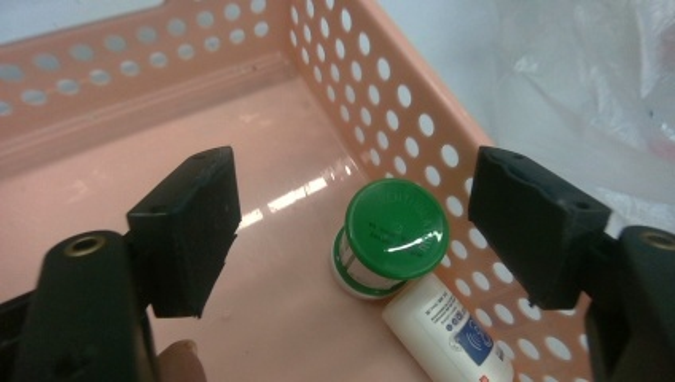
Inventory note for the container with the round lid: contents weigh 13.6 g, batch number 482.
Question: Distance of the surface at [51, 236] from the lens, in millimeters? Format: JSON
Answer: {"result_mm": 163}

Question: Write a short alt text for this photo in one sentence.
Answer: An open gripper hovers over a green-lidded container and a white bottle in a pink plastic basket.

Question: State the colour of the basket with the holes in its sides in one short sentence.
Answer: The basket is pink.

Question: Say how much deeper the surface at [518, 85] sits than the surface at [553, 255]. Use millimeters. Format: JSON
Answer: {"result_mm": 155}

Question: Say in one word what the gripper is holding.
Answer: Nothing

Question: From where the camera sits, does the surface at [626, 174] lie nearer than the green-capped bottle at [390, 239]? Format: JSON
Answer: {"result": false}

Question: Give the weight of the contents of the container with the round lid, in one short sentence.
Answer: The contents weigh 13.6 g.

